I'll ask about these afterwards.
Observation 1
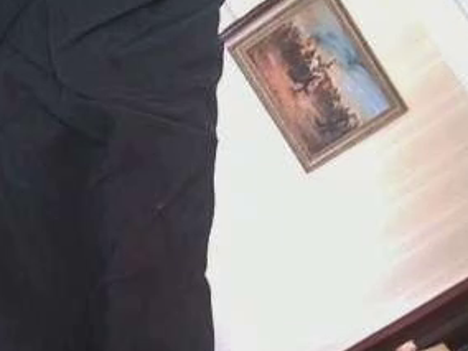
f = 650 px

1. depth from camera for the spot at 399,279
3.78 metres.
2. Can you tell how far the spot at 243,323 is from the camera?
3.75 metres.
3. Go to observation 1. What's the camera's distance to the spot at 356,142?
3.72 metres.
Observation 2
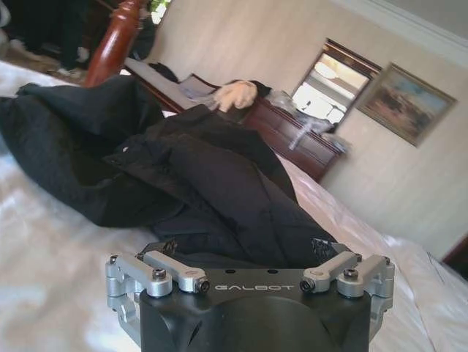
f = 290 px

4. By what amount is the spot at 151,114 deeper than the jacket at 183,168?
0.13 metres.
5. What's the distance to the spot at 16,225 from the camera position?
0.30 metres.
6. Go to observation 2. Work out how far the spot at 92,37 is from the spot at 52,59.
0.65 metres.
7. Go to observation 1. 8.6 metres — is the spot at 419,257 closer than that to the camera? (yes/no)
Yes.
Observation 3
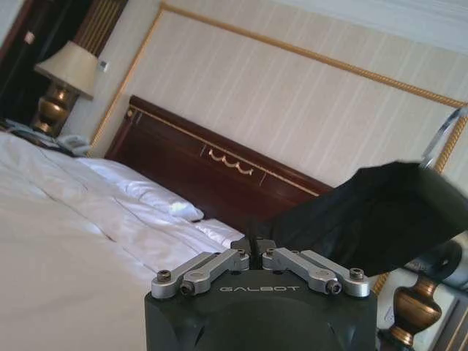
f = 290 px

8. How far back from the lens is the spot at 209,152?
2.06 metres.
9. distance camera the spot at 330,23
2.01 metres.
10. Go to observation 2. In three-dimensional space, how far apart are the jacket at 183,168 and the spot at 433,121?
3.69 metres.
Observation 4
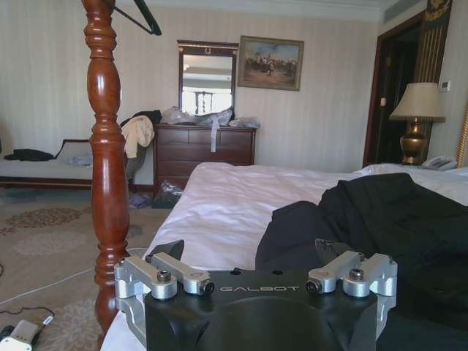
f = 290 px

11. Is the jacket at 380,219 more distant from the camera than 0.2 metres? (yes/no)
Yes.
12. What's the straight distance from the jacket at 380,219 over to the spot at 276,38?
3.68 metres.
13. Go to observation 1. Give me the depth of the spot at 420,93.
3.73 metres.
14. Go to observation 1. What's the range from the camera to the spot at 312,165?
3.72 metres.
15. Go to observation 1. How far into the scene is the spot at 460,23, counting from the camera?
3.71 metres.
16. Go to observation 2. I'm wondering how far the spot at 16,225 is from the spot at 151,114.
0.29 metres.
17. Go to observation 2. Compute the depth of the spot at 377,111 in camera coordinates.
3.37 metres.
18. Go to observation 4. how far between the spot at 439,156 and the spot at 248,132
1.88 metres.
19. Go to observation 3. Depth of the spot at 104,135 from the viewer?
2.38 metres.
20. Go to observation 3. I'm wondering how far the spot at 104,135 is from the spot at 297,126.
1.57 metres.
